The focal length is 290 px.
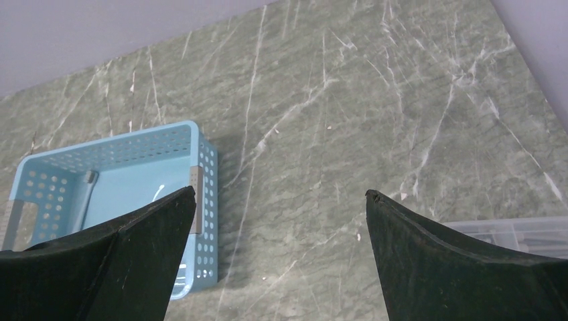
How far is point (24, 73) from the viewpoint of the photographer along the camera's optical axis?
1.918 feet

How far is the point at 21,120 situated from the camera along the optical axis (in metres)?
0.59

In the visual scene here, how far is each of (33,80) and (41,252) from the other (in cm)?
74.4

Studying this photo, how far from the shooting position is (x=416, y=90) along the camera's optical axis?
1.306ft

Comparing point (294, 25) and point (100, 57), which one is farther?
point (100, 57)

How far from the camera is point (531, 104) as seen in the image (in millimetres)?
355

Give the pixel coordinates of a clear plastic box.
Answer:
(509, 234)

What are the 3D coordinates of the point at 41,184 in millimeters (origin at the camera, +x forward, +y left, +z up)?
(439, 379, -38)

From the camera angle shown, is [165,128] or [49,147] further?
[49,147]

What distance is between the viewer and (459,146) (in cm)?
36.0

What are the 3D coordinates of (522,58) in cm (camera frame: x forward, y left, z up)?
(37.6, -30.5, 13.2)

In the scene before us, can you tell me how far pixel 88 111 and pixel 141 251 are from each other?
22.52 inches

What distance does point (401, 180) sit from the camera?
364 millimetres

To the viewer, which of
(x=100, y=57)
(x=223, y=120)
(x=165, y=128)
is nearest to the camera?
(x=165, y=128)

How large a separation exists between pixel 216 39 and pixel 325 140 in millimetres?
290

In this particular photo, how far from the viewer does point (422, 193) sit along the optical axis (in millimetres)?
352

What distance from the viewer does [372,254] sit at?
344 mm

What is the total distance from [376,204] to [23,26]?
66.1cm
